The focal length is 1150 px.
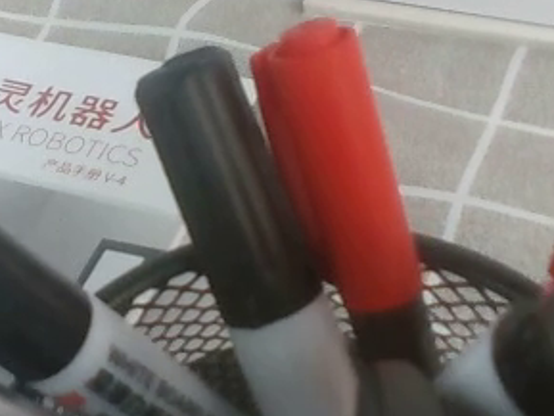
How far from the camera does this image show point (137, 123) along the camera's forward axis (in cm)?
30.5

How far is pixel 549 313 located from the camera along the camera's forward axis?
0.110m

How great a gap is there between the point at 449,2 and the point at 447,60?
0.019 metres

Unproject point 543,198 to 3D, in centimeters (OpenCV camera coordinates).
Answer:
(6.7, -0.2, 30.8)

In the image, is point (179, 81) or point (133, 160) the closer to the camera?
point (179, 81)

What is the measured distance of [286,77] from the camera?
154mm

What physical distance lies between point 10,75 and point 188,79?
181mm

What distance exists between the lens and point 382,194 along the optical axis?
0.519ft

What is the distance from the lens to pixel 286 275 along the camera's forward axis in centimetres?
16.0

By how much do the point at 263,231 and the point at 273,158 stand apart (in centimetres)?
1.0

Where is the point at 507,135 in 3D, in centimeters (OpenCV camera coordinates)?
(6.1, -2.0, 32.5)

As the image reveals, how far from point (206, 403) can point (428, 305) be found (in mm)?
35

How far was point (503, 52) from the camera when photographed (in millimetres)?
347

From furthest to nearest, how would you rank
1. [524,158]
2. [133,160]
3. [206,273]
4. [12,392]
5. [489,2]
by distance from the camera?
[489,2], [524,158], [133,160], [206,273], [12,392]

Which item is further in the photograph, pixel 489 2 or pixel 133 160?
pixel 489 2

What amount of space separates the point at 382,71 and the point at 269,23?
0.040 meters

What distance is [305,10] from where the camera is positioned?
1.190 ft

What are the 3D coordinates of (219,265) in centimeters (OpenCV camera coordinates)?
(-0.8, 0.8, 16.0)

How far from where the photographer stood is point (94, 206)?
0.287 meters

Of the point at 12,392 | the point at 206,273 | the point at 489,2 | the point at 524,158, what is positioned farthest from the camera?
the point at 489,2

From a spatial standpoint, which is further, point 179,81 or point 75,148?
point 75,148

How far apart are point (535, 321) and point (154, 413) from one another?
2.48 inches

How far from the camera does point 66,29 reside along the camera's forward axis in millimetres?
362
